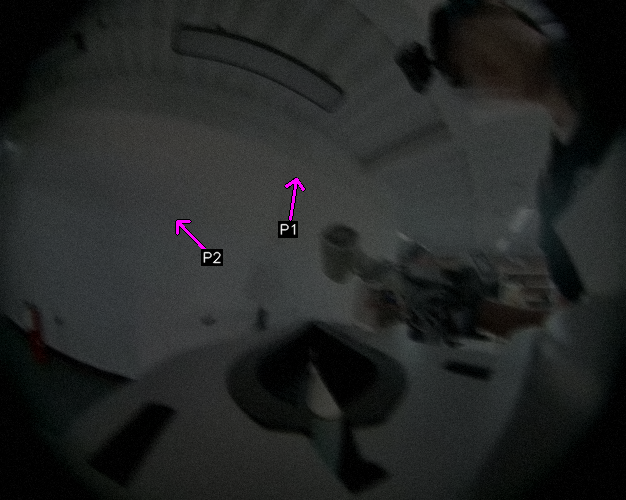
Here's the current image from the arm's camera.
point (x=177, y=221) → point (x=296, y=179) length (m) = 1.03
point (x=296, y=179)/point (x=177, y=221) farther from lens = point (x=296, y=179)
